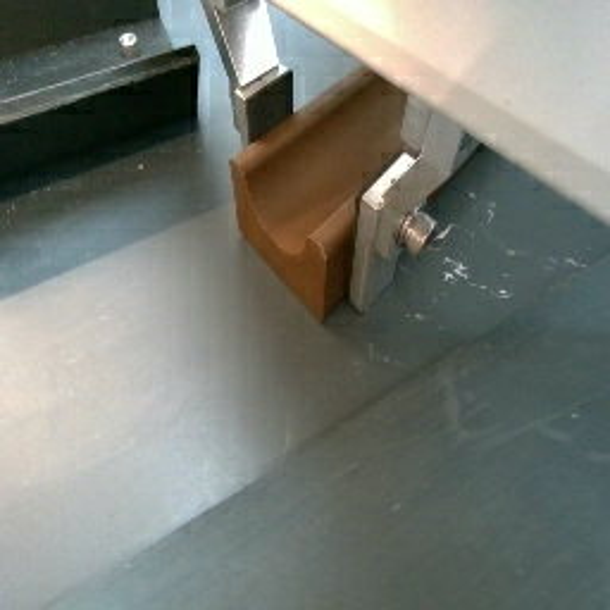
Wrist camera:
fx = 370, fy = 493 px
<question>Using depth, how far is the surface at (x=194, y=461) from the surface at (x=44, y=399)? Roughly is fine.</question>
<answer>~5 centimetres</answer>
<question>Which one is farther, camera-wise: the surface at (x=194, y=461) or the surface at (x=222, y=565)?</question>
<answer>the surface at (x=194, y=461)</answer>
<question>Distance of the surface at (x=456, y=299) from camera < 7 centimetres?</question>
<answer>nope</answer>
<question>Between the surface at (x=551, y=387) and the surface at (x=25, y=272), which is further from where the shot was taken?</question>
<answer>the surface at (x=25, y=272)</answer>
